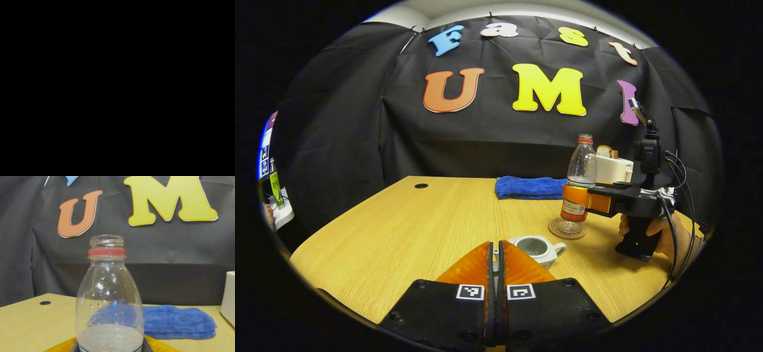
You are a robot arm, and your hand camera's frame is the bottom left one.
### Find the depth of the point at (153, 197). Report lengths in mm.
approx. 519mm

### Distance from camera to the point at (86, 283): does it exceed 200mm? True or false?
false

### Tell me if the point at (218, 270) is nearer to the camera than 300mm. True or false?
false

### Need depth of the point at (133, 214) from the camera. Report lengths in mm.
approx. 566mm

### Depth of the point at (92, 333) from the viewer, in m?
approx. 0.10m

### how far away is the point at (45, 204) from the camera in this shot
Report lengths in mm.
approx. 775mm

